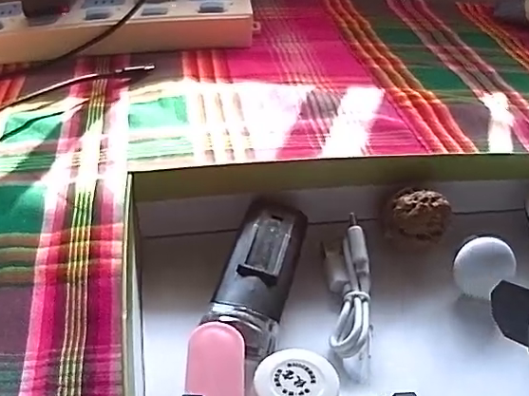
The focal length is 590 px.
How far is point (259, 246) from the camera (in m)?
0.215
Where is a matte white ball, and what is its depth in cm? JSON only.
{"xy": [484, 261], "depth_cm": 22.2}
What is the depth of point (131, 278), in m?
0.193
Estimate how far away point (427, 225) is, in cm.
23.3
